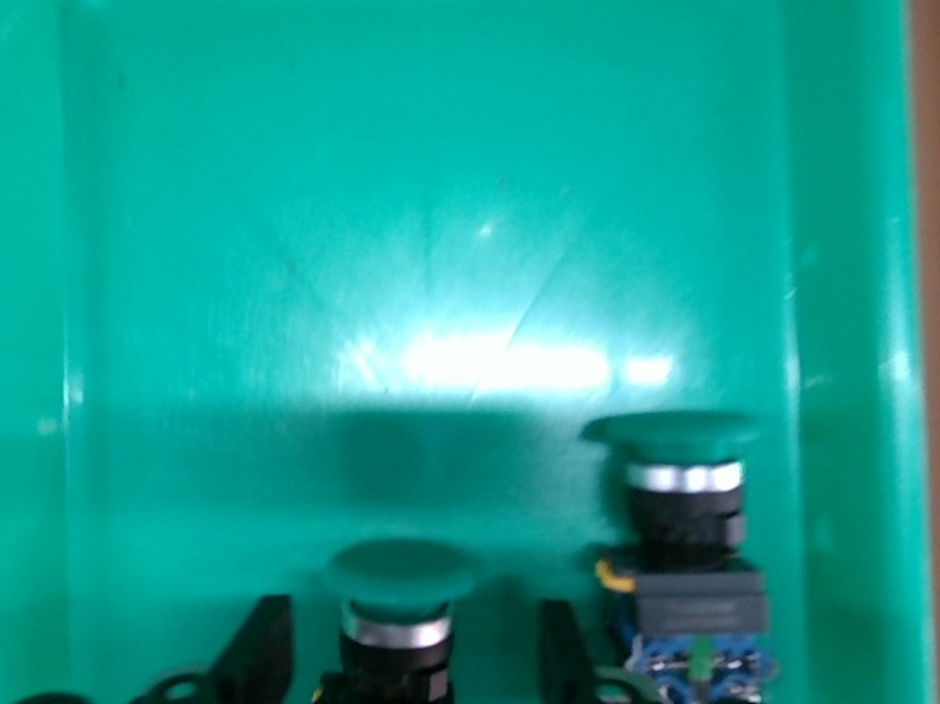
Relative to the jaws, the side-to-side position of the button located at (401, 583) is 0.5 centimetres to the left.
